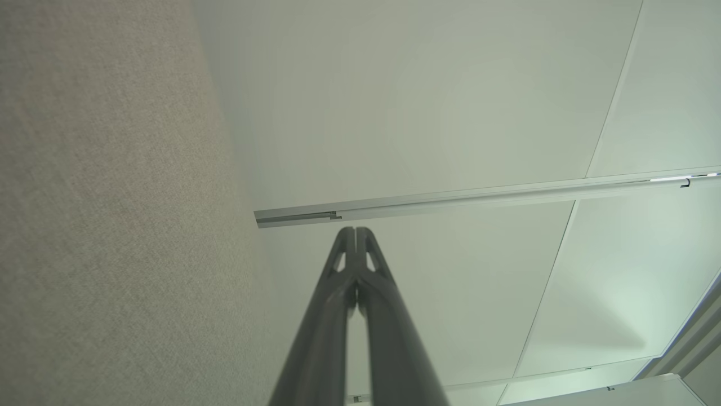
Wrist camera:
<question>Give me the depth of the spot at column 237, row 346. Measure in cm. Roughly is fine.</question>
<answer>approx. 32cm</answer>
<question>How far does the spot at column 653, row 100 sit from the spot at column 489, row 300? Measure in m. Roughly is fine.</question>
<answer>approx. 0.81m</answer>
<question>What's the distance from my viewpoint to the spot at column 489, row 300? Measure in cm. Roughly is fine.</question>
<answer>approx. 108cm</answer>
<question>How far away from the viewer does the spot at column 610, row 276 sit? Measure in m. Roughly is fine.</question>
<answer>approx. 1.07m</answer>
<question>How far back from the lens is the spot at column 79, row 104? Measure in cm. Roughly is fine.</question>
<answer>approx. 15cm</answer>
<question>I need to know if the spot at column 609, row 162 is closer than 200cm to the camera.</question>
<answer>yes</answer>
